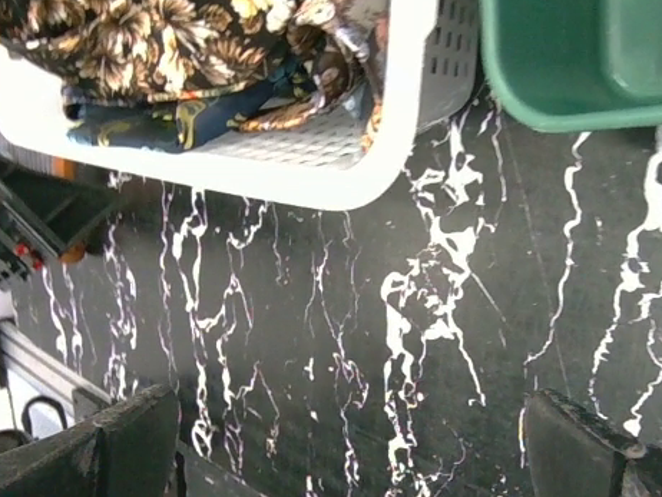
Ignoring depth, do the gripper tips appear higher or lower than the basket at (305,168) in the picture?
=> In the picture, the gripper tips appear lower than the basket at (305,168).
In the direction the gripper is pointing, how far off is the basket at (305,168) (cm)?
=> Roughly 12.6 cm ahead of the tips.
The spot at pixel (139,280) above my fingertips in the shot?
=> Yes.
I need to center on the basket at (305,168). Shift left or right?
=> The basket at (305,168)? left.
